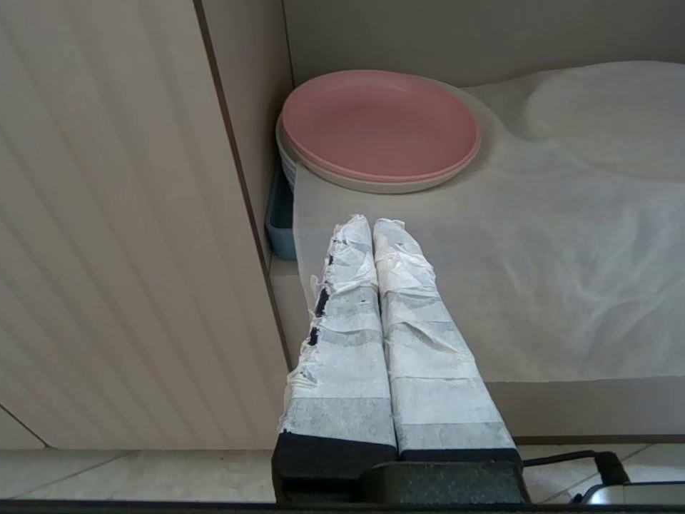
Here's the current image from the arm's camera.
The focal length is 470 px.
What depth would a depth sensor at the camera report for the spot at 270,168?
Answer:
0.451 m
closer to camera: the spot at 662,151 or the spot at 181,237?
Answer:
the spot at 181,237
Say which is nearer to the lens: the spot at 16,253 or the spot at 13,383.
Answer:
the spot at 16,253
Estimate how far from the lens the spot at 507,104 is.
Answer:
0.545 m
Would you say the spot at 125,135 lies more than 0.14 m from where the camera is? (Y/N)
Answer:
Y
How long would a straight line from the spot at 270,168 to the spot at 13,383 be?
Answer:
0.398 m
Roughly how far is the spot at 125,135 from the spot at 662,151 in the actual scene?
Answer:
0.472 m
